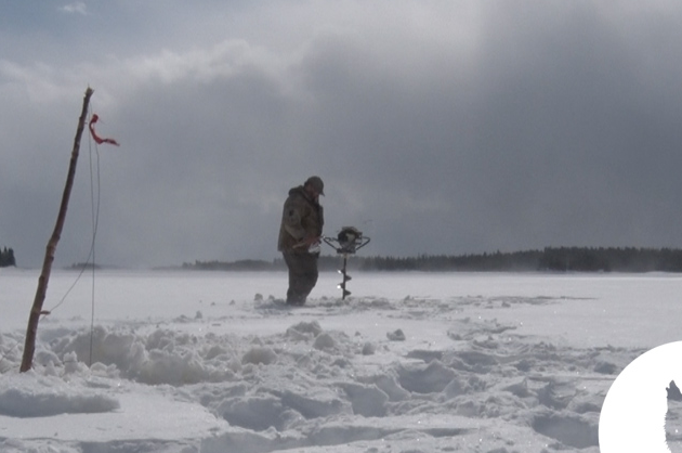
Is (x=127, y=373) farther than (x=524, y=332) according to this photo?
No

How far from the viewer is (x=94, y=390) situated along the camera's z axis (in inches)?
203

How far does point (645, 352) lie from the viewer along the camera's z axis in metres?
6.76

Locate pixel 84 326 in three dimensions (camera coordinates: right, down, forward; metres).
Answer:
(-2.99, 1.17, 8.71)

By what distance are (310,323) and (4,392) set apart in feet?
12.5

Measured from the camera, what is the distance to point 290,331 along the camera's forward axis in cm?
805

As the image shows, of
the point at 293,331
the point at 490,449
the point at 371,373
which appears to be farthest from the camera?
the point at 293,331

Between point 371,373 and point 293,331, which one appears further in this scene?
point 293,331

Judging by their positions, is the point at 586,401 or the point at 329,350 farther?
the point at 329,350

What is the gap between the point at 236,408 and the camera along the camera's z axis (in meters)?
4.96

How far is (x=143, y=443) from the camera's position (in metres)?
4.07

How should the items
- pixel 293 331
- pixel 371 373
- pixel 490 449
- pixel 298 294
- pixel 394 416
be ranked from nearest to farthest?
pixel 490 449, pixel 394 416, pixel 371 373, pixel 293 331, pixel 298 294

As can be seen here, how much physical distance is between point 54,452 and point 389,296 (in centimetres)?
1292

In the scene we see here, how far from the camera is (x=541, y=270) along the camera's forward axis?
51.6m

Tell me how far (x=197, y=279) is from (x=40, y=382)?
77.5 ft

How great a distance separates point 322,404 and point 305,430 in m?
0.65

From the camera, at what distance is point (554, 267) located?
58622 millimetres

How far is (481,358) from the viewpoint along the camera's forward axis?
266 inches

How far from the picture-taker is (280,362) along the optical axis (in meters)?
6.37

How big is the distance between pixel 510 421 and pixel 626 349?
2946 millimetres

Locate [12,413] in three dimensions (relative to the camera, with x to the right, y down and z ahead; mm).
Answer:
(-2067, 1176, 4643)

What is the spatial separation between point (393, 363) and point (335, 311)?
228 inches

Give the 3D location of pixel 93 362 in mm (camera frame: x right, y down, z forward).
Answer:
(-2223, 1222, 6700)
